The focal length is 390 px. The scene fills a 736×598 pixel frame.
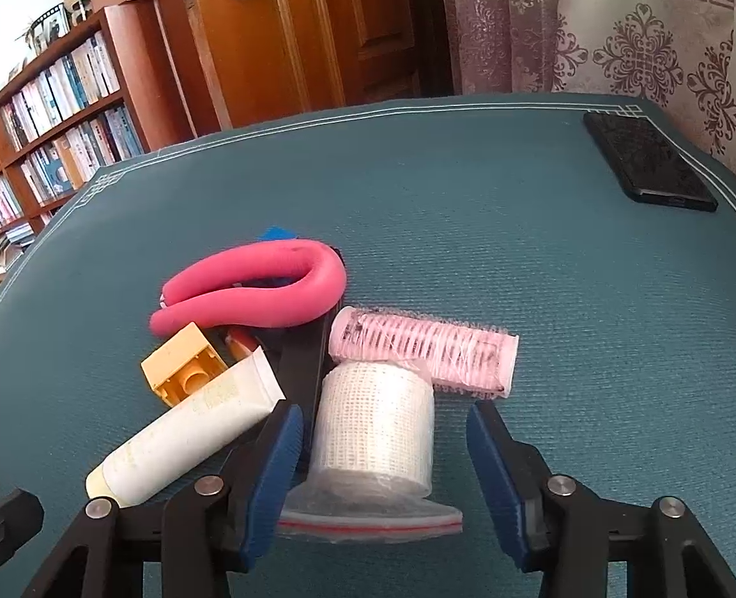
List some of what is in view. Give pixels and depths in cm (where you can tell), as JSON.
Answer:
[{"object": "white gauze roll", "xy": [375, 433], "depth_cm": 10.7}, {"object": "pink hair roller", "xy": [426, 351], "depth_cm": 13.6}, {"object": "yellow toy block", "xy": [183, 363], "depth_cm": 14.3}, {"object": "bent pink foam curler", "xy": [260, 291], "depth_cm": 14.8}, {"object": "clear zip bag", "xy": [372, 519]}, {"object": "cream tube", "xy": [183, 441], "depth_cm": 12.6}]

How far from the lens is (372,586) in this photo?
10.1 centimetres

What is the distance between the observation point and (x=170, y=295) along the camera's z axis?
0.589ft

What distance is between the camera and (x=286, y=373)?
138 millimetres

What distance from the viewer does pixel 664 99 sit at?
30.6cm

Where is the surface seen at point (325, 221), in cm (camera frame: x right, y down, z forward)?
(-2.7, -5.0, 24.8)

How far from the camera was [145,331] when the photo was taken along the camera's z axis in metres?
0.207

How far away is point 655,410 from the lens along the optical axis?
0.119 metres

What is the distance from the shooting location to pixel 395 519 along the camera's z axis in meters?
0.100

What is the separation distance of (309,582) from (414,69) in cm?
85.4

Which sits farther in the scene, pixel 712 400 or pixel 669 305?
pixel 669 305

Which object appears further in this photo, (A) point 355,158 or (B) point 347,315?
(A) point 355,158

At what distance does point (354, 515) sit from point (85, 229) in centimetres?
41.5

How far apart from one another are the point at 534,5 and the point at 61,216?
2.131 ft

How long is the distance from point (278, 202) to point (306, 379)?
7.13 inches

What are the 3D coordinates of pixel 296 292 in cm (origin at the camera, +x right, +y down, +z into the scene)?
(-2.6, -0.2, 14.1)

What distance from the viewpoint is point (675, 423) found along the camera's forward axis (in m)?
0.112

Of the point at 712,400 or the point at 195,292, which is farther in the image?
the point at 195,292
